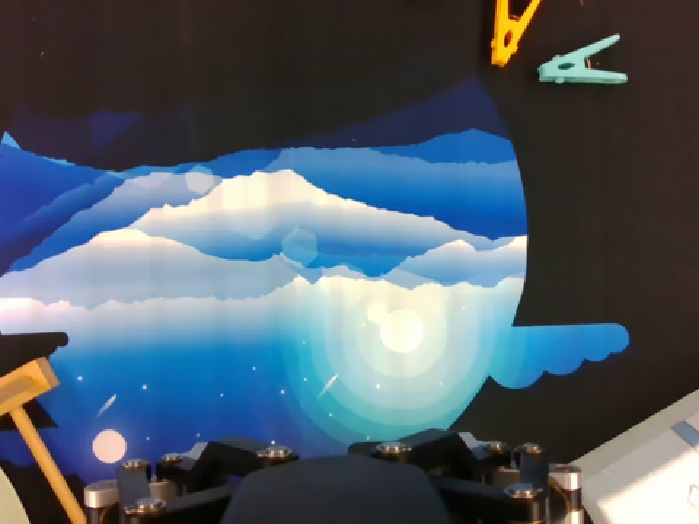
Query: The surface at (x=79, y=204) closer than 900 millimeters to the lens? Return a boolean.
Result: true
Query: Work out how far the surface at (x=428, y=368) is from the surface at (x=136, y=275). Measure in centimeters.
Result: 20.7 centimeters
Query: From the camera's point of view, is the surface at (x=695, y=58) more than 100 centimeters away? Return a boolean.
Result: false
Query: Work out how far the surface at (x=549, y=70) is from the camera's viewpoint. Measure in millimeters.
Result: 438 millimeters
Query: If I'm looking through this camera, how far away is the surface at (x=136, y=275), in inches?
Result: 17.3 inches
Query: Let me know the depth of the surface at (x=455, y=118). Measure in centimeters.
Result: 44.7 centimeters
